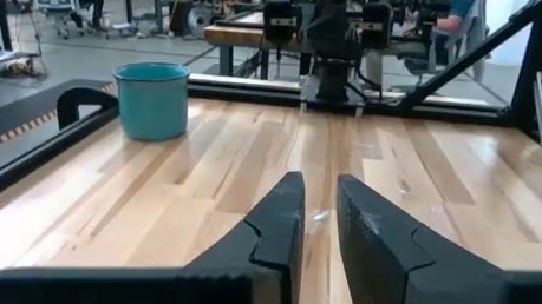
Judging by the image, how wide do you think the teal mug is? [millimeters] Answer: Around 95 millimeters, I'd say.
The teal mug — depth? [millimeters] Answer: I'd estimate 536 millimeters.
